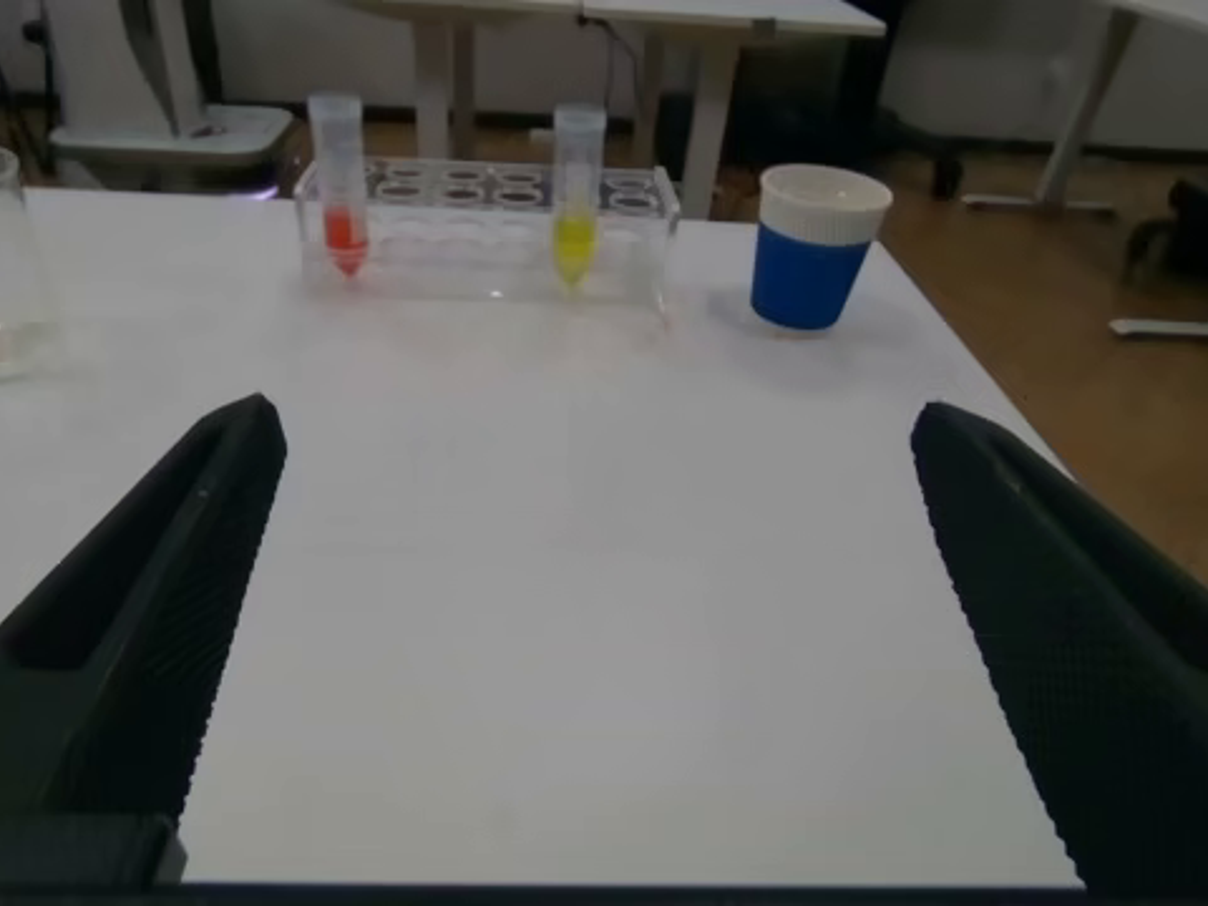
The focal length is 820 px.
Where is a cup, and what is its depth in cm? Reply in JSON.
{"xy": [826, 205], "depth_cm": 47.3}
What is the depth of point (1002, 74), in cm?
327.5
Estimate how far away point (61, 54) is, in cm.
197.8
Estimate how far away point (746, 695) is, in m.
0.310
